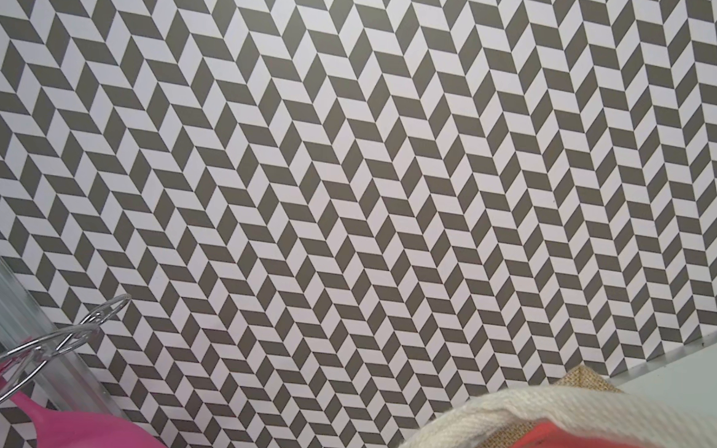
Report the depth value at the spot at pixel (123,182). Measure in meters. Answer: Depth: 0.441 m.
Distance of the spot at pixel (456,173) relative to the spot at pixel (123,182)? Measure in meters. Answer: Roughly 0.335 m.
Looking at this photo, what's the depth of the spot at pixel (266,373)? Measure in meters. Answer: I'd say 0.478 m.
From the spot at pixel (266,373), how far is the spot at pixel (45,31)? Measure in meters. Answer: Looks like 0.367 m.
